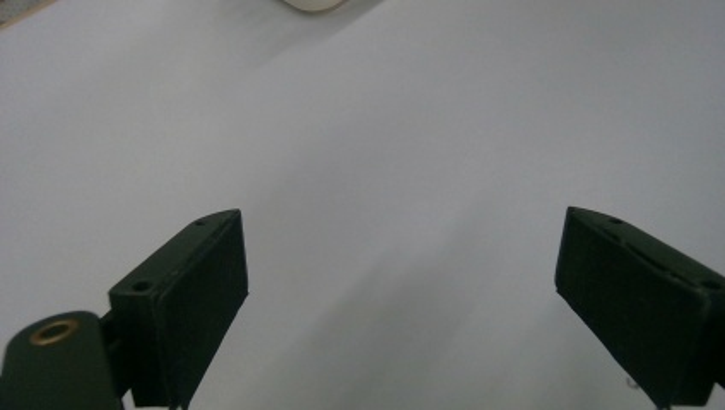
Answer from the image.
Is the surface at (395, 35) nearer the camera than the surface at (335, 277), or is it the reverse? surface at (335, 277)
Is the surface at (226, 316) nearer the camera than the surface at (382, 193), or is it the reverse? surface at (226, 316)
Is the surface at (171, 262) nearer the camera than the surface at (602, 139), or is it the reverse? surface at (171, 262)
